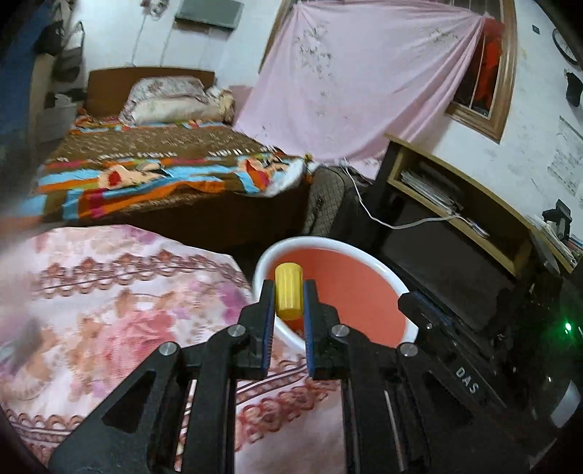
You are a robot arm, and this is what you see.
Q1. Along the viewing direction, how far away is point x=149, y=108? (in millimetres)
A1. 1352 mm

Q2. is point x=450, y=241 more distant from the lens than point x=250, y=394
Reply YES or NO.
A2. YES

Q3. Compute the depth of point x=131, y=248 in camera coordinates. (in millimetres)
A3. 215 mm

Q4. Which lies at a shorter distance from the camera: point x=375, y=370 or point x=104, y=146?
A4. point x=375, y=370

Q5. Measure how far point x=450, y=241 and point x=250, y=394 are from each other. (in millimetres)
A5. 1024 mm

